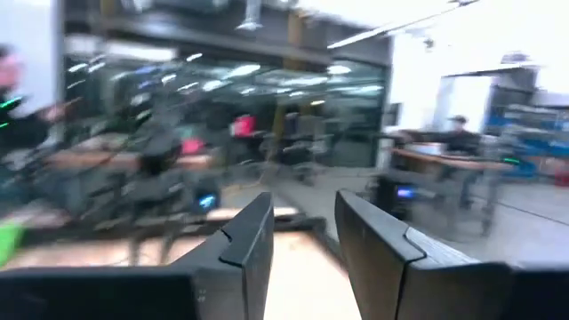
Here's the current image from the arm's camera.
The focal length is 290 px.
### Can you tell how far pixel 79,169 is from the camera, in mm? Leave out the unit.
1501

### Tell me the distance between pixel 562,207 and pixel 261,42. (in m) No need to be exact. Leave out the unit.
5.34

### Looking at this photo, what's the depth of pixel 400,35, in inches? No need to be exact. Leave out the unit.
203

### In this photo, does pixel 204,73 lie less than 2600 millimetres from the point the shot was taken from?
No

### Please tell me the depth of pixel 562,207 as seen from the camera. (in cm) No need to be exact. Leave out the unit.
435

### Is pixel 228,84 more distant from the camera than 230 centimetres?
Yes

